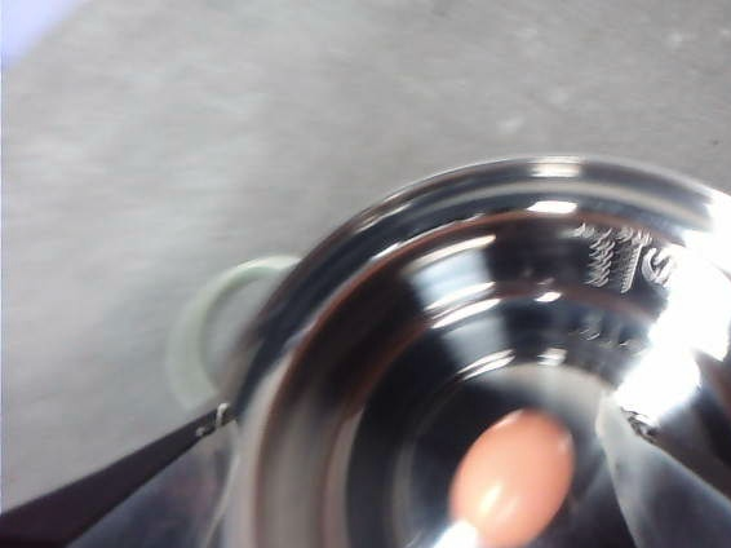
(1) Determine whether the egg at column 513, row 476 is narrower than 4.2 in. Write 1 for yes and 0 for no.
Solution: 1
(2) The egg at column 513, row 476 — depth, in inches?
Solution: 9.1 in.
